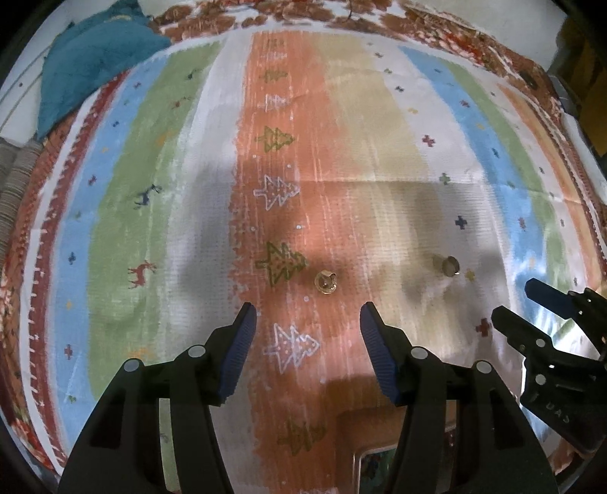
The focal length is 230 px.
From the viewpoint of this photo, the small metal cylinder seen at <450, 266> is 197 mm away.
